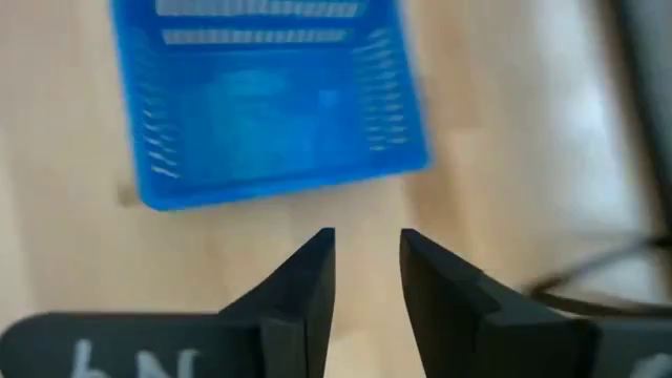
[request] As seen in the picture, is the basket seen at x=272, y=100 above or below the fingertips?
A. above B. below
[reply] A.
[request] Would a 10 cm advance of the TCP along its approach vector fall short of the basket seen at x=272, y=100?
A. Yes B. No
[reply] A.
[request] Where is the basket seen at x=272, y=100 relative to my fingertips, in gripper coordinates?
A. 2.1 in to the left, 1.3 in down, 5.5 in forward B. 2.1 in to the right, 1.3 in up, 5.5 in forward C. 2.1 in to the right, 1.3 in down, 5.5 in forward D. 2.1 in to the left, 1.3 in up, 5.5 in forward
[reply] D.
